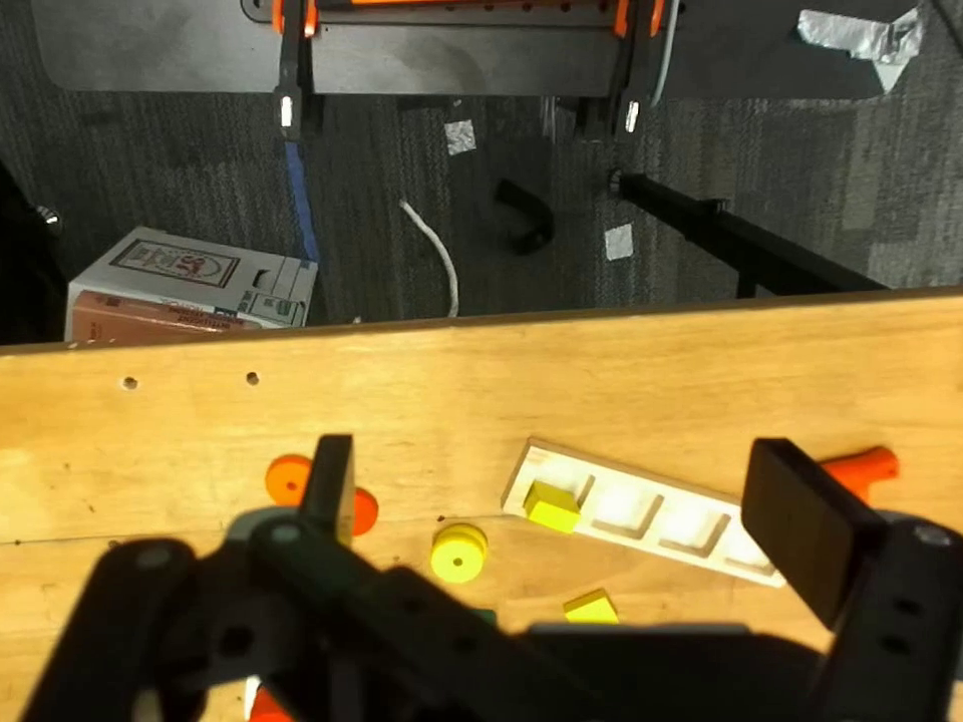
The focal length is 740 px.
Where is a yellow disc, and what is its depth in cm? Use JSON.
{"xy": [458, 553], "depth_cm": 51.0}
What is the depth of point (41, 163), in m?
1.291
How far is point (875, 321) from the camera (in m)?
0.462
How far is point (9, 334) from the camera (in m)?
1.146
